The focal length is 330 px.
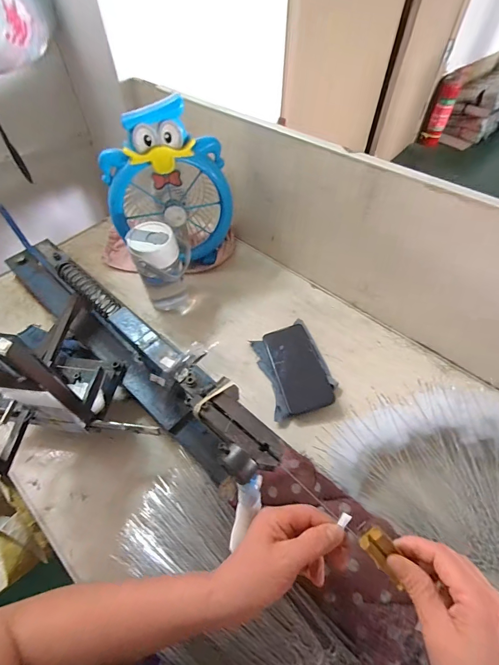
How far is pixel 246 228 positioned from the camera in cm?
75.0

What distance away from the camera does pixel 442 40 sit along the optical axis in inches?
78.68

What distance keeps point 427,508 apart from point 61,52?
1.22 m

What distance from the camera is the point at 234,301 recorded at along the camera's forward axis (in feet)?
2.25

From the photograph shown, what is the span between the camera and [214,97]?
3.699 ft

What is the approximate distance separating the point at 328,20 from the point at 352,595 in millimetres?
1840

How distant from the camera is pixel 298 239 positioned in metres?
0.67

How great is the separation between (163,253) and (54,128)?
0.68 metres

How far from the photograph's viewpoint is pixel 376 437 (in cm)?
47.0

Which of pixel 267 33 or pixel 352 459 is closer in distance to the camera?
pixel 352 459

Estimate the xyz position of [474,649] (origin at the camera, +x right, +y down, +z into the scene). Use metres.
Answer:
(0.149, 0.210, 0.219)

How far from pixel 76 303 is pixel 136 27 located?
0.66 meters

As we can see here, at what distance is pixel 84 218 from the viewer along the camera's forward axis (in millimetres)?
1188

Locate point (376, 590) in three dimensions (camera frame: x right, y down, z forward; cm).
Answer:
(13.3, 27.0, 34.7)

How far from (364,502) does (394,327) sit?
0.32m

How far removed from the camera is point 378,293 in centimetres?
60.8

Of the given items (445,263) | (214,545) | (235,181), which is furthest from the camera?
(235,181)

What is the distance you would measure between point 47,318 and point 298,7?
4.678 ft

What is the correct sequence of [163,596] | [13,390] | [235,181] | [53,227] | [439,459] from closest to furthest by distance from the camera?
1. [163,596]
2. [13,390]
3. [439,459]
4. [235,181]
5. [53,227]

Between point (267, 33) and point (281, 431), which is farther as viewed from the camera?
point (267, 33)

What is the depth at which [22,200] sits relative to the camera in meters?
1.01

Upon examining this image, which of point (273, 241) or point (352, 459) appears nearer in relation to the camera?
point (352, 459)

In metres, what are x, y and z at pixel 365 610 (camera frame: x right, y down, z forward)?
(0.120, 0.287, 0.343)
